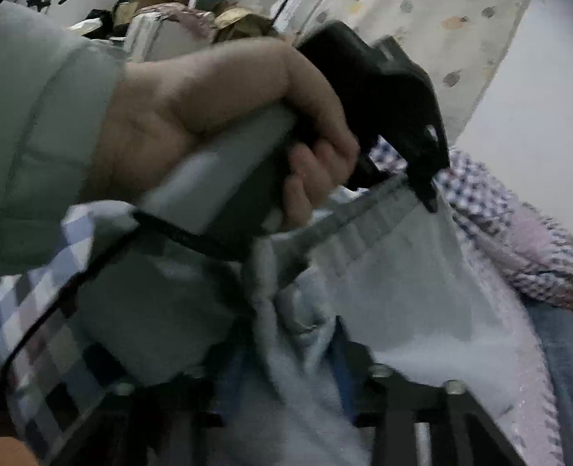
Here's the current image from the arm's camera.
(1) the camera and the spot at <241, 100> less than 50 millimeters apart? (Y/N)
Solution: N
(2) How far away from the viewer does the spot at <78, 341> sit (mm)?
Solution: 95
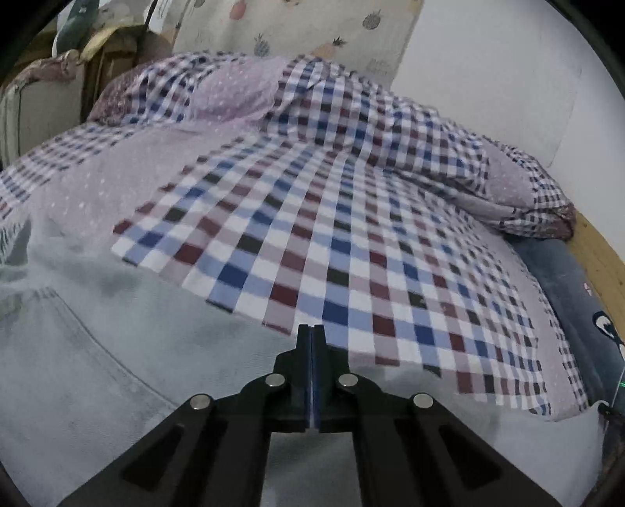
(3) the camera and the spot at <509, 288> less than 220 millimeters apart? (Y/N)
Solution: N
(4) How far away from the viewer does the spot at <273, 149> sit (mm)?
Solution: 432
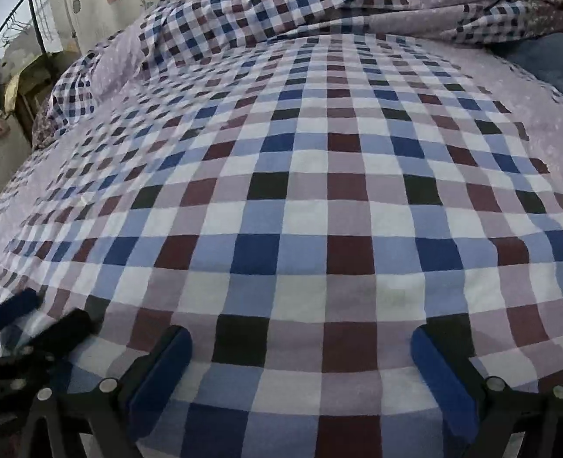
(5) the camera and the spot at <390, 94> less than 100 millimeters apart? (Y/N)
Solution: N
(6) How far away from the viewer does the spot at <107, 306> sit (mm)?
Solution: 131
